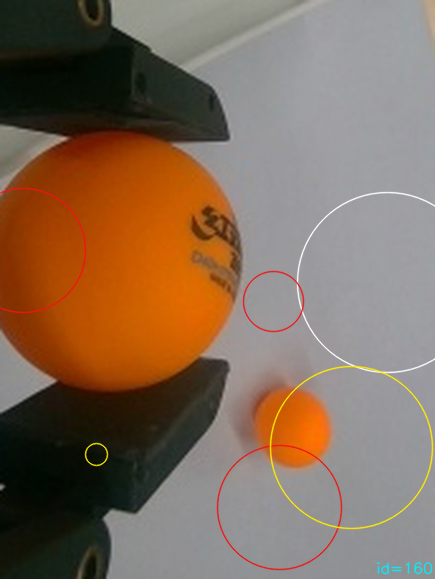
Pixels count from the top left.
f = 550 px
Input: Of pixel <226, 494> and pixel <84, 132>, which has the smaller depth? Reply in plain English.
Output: Comparing pixel <226, 494> and pixel <84, 132>, the smaller distance from the camera belongs to pixel <84, 132>.
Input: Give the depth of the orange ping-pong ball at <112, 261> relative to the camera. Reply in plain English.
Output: Measured from the camera, the orange ping-pong ball at <112, 261> is 0.076 metres away.
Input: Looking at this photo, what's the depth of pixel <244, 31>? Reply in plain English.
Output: Pixel <244, 31> sits 0.152 metres from the camera.
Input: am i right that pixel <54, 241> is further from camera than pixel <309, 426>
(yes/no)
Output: No.
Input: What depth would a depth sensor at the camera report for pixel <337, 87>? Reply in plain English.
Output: Relative to the camera, pixel <337, 87> sits at a depth of 0.302 metres.
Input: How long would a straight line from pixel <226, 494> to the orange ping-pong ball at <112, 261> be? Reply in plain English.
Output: From pixel <226, 494> to the orange ping-pong ball at <112, 261> it is 0.275 metres.
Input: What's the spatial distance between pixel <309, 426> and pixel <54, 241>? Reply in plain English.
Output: The segment joining pixel <309, 426> and pixel <54, 241> has a length of 0.246 metres.
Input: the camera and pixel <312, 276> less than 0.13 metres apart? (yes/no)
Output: No.
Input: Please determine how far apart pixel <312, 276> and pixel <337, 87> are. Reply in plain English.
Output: The actual distance between pixel <312, 276> and pixel <337, 87> is close to 0.110 metres.
